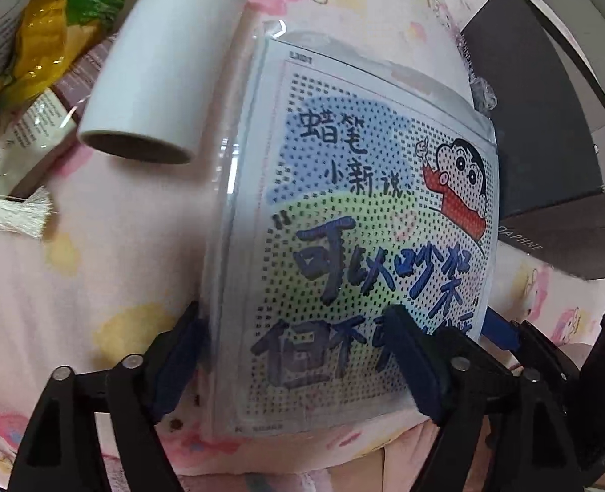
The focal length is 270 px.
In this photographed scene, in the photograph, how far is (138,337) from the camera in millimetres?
84

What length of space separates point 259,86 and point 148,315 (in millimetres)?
94

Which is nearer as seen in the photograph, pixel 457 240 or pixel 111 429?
pixel 111 429

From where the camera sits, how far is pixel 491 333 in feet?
0.495

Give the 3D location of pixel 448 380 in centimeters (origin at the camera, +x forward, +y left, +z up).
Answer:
(6.4, -4.2, -3.9)

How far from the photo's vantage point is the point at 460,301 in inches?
5.32

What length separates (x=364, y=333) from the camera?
112 mm

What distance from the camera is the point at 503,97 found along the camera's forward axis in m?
0.146

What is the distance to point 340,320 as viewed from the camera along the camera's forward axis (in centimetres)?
10.7

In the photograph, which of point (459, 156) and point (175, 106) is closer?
point (175, 106)

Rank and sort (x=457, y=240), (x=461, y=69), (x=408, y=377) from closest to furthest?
1. (x=408, y=377)
2. (x=457, y=240)
3. (x=461, y=69)

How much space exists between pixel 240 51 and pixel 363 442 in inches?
8.85

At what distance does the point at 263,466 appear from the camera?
113 mm

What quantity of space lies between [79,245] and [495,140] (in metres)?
0.249

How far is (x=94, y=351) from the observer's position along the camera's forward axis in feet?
0.251

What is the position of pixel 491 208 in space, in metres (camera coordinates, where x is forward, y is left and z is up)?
(0.142, -0.119, 0.022)

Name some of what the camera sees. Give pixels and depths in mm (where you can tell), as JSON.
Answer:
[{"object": "white paper roll", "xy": [162, 64], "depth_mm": 54}, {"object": "flat plastic-wrapped cartoon craft kit", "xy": [353, 229], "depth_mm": 106}, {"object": "pink cartoon-print cloth", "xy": [73, 301], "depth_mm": 74}, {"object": "black DAPHNE box", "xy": [550, 122]}]

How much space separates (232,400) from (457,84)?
0.797 ft
